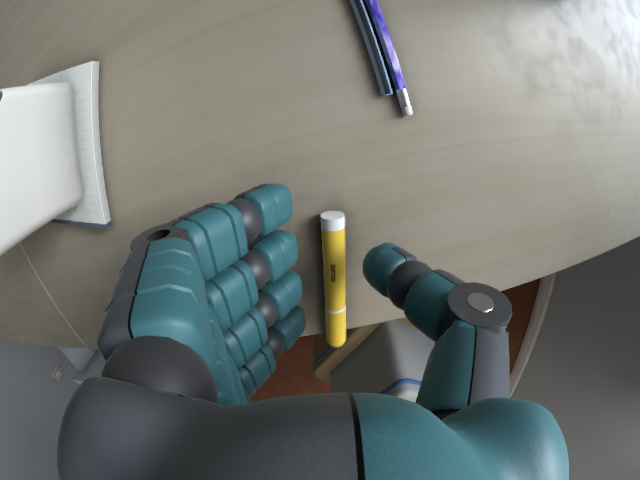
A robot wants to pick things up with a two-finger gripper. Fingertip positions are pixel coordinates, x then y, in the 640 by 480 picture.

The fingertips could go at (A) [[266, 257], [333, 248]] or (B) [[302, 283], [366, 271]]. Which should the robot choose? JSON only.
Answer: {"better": "B", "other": "finger_hits_object"}

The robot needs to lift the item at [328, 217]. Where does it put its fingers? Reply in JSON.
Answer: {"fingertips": [[310, 285], [358, 283]]}

